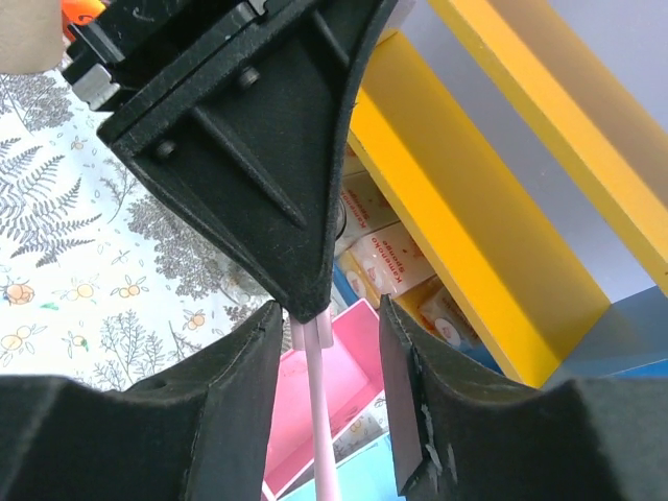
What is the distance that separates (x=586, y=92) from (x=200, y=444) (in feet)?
1.192

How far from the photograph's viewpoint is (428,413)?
73mm

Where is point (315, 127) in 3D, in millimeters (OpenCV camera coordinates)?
(-5, -36, 115)

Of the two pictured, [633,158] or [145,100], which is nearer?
[145,100]

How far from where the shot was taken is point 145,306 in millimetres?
354

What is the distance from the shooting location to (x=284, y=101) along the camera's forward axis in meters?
0.110

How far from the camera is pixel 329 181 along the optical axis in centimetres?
12.2

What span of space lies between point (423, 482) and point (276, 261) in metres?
0.076

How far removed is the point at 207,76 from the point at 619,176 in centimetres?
26.6

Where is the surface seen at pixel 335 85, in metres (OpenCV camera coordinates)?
(0.000, -0.046, 0.110)

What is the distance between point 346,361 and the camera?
0.412m

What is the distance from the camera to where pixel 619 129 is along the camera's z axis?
301 mm

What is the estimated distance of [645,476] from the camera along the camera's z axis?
0.030 metres

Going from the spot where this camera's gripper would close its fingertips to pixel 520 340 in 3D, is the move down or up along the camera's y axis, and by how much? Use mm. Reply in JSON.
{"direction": "down", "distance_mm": 52}

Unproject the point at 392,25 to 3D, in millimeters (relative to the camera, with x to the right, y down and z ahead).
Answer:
(68, -268, 474)

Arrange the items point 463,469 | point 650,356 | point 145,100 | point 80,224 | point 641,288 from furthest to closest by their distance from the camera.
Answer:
point 641,288, point 80,224, point 650,356, point 145,100, point 463,469

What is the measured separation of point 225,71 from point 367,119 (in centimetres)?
31.6

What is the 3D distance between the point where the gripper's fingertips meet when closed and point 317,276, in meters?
0.018

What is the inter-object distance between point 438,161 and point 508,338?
7.31 inches

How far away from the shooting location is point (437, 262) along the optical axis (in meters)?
0.346

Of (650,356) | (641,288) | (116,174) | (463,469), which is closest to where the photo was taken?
(463,469)

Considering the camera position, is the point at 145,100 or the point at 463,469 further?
the point at 145,100

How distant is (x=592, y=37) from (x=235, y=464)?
0.541 meters

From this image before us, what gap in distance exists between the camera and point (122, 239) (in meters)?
0.373

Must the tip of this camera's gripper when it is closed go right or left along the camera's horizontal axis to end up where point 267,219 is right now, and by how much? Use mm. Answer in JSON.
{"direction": "left", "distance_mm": 19}

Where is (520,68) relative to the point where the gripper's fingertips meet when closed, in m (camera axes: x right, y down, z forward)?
(0.126, -0.144, 0.123)

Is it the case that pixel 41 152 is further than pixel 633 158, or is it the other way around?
pixel 41 152
